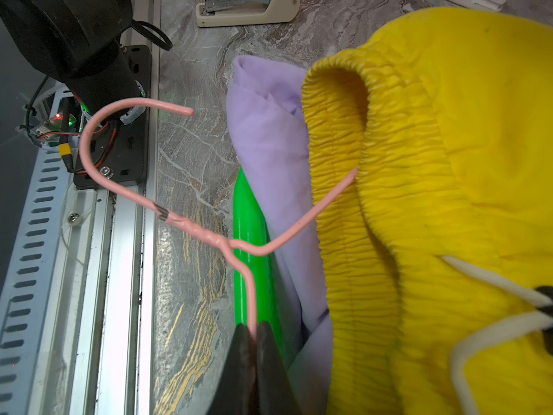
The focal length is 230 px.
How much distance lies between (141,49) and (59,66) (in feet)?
0.512

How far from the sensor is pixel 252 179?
0.126 meters

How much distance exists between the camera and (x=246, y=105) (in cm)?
12.4

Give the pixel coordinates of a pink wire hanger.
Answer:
(187,222)

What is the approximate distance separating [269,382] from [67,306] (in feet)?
0.718

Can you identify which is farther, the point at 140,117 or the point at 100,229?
the point at 140,117

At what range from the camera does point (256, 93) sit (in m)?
0.125

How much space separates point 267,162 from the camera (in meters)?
0.126

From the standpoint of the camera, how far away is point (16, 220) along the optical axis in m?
0.203

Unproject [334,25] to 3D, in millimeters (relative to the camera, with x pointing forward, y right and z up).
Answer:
(358, 85, 258)

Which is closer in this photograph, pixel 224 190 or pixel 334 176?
pixel 334 176

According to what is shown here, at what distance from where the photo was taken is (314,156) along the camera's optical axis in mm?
122

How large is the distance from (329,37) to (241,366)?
1.311 feet

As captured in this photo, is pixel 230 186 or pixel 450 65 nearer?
pixel 450 65

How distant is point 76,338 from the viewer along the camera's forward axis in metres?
0.177

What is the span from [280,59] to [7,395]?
16.39 inches

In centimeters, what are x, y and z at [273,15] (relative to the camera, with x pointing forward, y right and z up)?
(33.6, -0.6, 26.1)

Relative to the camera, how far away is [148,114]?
26.3 centimetres
